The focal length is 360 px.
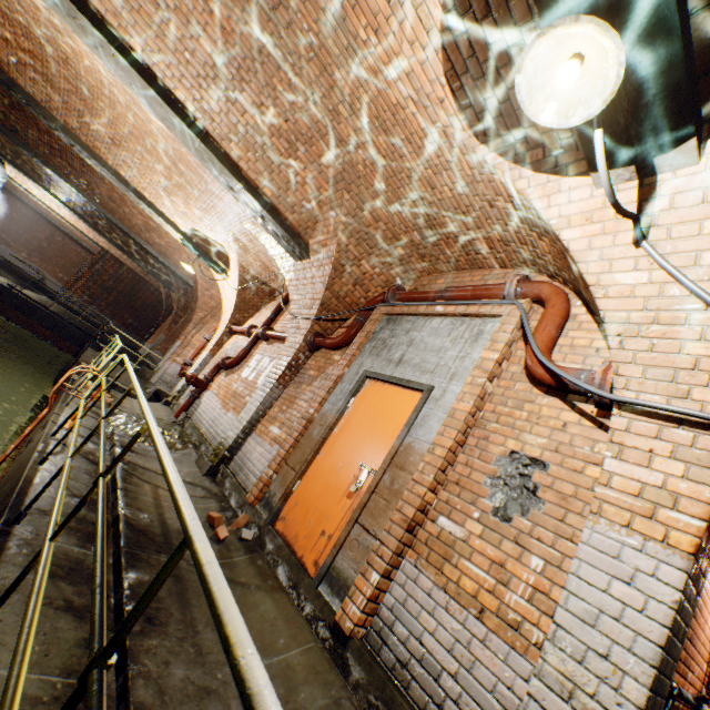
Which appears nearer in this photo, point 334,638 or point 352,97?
point 334,638

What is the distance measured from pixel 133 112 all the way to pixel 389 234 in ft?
17.6

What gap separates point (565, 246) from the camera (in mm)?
2838

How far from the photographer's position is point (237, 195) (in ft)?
18.9

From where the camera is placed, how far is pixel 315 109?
4.04m

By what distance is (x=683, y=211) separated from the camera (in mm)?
2234

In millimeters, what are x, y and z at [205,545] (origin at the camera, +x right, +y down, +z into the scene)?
(-391, 499, 930)

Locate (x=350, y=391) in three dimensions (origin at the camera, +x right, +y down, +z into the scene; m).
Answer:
(-0.07, 0.48, 4.71)

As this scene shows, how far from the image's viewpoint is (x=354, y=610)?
2.77m

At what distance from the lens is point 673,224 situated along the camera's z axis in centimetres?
228

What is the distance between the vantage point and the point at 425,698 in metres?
2.29

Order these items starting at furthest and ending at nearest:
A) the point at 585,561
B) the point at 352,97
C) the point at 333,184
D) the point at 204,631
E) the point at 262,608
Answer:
the point at 333,184
the point at 352,97
the point at 262,608
the point at 204,631
the point at 585,561

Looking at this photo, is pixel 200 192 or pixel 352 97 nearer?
pixel 352 97

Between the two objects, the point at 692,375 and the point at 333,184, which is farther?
the point at 333,184

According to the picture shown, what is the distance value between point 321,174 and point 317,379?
9.76 feet

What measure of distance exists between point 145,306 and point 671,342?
2491cm

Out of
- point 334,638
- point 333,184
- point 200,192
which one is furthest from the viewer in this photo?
point 200,192

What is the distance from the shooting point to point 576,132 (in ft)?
7.75

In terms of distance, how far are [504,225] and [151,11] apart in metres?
4.60

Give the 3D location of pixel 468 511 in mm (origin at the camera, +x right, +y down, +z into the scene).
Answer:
(910, 1257, 2842)

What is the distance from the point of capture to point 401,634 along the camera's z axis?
261 cm

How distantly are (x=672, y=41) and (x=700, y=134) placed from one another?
598 millimetres

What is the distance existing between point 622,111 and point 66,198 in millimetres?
19926
